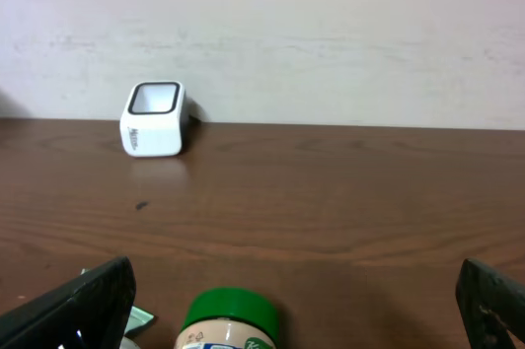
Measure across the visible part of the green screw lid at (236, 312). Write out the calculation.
True span: about 5.9 cm
Edge pixels: (190, 305), (277, 319)
Span in the image = sqrt((277 - 190)^2 + (319 - 305)^2) = 88 px
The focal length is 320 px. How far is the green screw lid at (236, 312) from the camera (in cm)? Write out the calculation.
Depth = focal length * true span / span in the image = 320 * 5.9 / 88 = 21.5 cm
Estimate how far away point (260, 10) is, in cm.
52.7
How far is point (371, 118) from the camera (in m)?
0.62
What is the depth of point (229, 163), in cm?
49.4
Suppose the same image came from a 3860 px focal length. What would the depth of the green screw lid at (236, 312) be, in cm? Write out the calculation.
Depth = focal length * true span / span in the image = 3860 * 5.9 / 88 = 258.8 cm
